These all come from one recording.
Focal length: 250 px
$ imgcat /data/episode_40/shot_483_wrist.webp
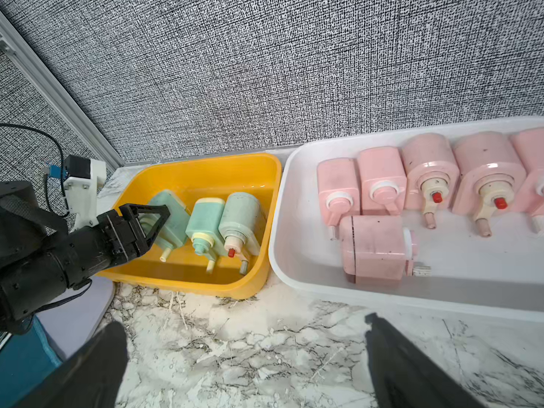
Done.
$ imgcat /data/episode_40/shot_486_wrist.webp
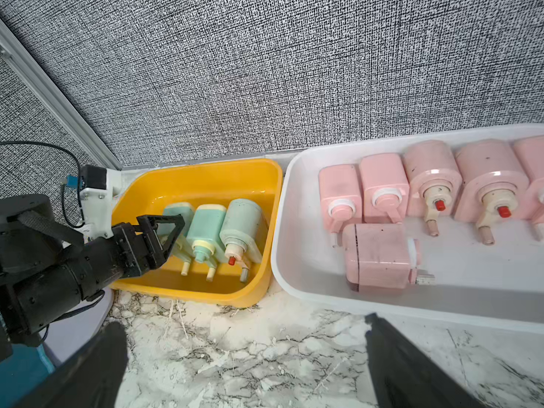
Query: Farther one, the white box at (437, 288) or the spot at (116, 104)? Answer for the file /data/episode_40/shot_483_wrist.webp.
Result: The spot at (116, 104).
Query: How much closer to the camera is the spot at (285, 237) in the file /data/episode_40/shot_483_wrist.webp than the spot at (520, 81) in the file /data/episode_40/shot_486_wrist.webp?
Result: 6.6 centimetres.
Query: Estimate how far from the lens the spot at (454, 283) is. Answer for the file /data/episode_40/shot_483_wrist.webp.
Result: 32.4 centimetres.
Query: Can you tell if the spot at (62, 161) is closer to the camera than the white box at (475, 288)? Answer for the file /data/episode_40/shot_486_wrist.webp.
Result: No.
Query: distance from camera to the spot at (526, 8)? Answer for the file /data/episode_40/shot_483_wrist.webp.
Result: 37.6 centimetres.
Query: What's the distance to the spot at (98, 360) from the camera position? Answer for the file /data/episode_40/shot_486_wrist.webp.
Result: 7.6 centimetres.
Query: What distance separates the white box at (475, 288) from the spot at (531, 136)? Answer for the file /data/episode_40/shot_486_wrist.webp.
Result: 18.1 centimetres.
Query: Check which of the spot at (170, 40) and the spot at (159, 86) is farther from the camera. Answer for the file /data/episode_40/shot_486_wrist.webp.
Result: The spot at (159, 86).
